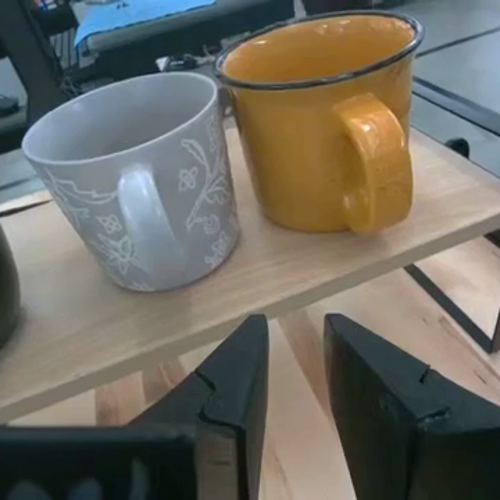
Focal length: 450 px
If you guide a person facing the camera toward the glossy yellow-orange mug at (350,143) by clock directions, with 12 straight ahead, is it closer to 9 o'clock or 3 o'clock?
9 o'clock

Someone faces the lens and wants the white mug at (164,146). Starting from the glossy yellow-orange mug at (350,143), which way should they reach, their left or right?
right

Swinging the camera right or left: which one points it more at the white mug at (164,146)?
left

